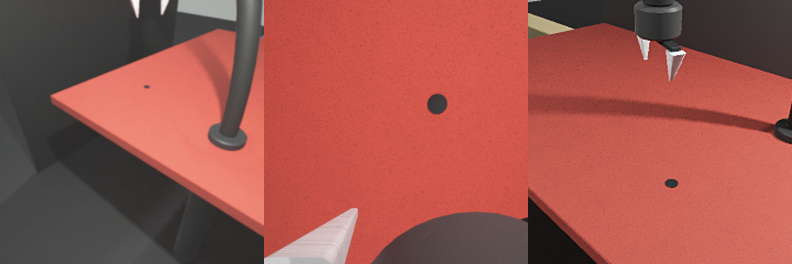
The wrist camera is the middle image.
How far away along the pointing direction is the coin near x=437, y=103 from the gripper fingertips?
21.4 centimeters.
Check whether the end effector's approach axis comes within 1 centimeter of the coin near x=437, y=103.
No.
